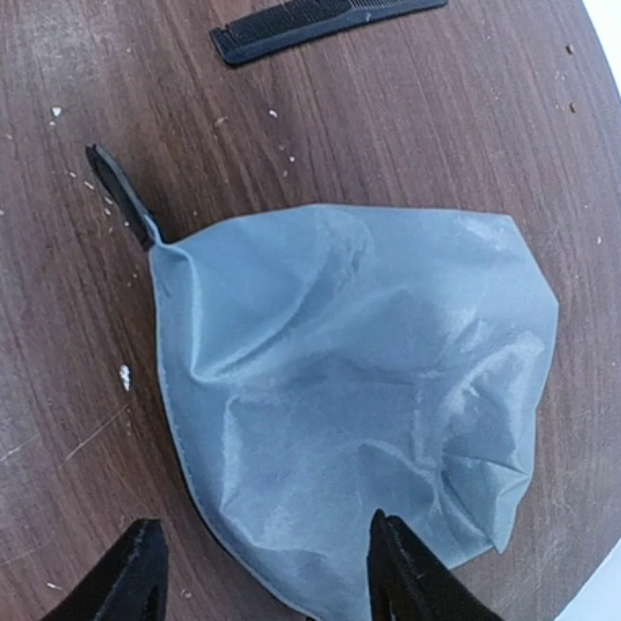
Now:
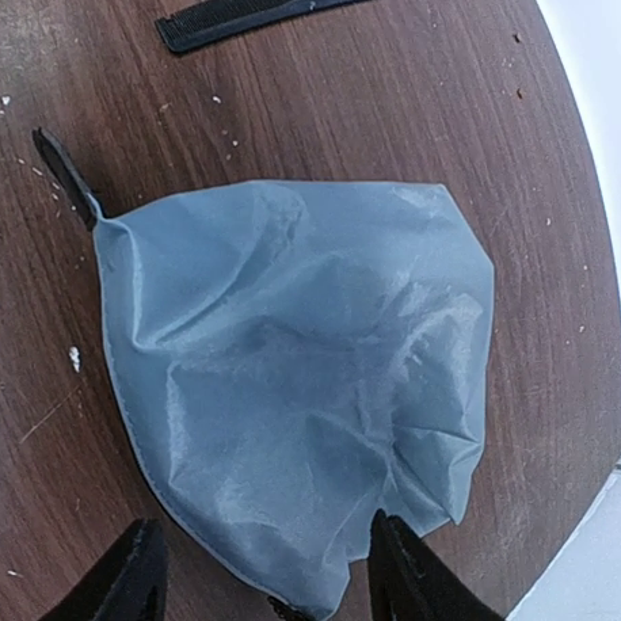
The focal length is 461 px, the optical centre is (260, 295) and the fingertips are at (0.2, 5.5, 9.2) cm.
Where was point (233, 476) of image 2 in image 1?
[284, 505]
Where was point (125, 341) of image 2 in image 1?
[182, 370]
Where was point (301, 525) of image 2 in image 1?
[348, 552]
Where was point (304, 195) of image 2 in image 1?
[368, 223]
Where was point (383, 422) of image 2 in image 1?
[434, 451]
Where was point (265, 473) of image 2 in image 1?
[315, 502]
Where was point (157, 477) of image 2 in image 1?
[208, 504]
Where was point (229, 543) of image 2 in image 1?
[275, 568]
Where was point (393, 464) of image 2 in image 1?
[441, 491]
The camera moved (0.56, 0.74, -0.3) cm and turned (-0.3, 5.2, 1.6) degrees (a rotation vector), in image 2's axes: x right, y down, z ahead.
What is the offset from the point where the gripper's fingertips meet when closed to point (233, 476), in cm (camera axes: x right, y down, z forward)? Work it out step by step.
Match in image 1: (284, 505)
Lens distortion: too large to triangulate
Estimated depth ≈ 13.3 cm
Right of the camera ≈ -0.8 cm
Down from the camera ≈ 5.5 cm
Offset = (right, down, depth) − fingertips = (-0.8, 5.5, 13.3) − (0.2, 5.5, 9.2) = (-1.0, 0.0, 4.1) cm
Would closing now pinch that exact spot? no
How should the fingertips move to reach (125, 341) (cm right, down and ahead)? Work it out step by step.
Match in image 1: (182, 370)
Lens distortion: small
Corrected for the turn = (182, 370) rotated by (0.3, -5.2, -1.6) degrees = (140, 372)
Parallax in y = 372 − 341 = 31 px
Pixels from centre = 372 − 295 = 77 px
Depth = (focal length × move down − pixels from centre × move ahead) ÷ parallax = (461 × 0.74 − 77 × (-0.3)) ÷ 31 = (341.14 − (-23.1)) ÷ 31 = 364.24 ÷ 31 = 11.7 cm
Right of the camera = (x − centre x) × depth ÷ focal length = (125 − 260) × 11.7 ÷ 461 = -3.4 cm
Down from the camera = (y − centre y) × depth ÷ focal length = (341 − 295) × 11.7 ÷ 461 = 1.2 cm
Offset = (right, down, depth) − fingertips = (-3.4, 1.2, 11.7) − (0.2, 5.5, 9.2) = (-3.6, -4.3, 2.5) cm
Would closing now pinch that exact spot? no
